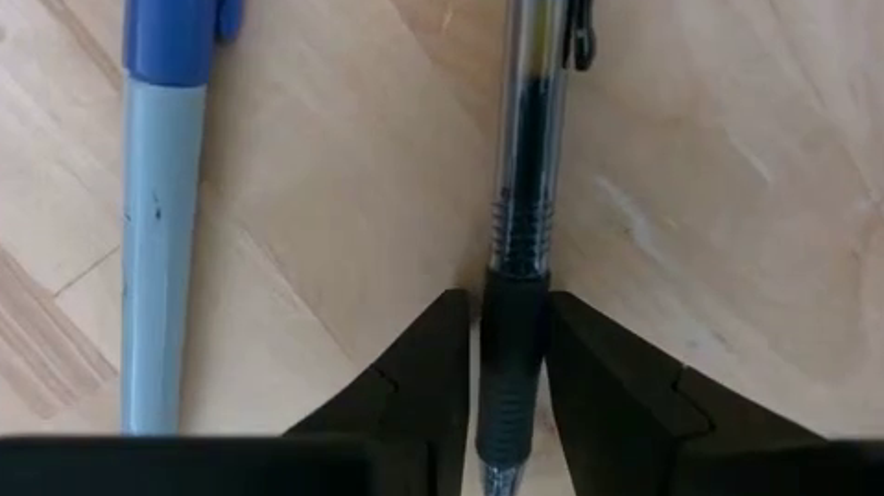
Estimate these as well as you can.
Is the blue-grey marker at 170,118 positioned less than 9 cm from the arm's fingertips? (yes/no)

Yes

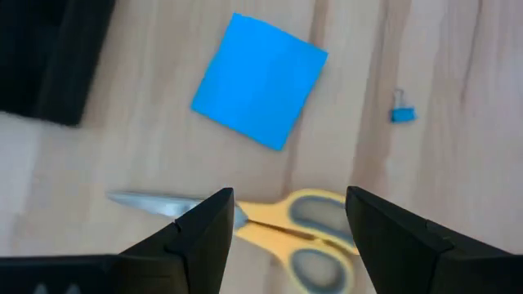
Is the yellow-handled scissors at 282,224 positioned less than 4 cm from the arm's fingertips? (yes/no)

No

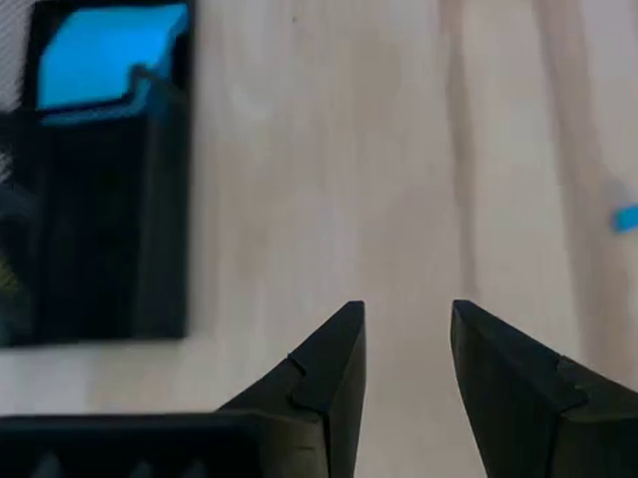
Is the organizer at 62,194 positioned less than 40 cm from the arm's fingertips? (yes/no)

Yes

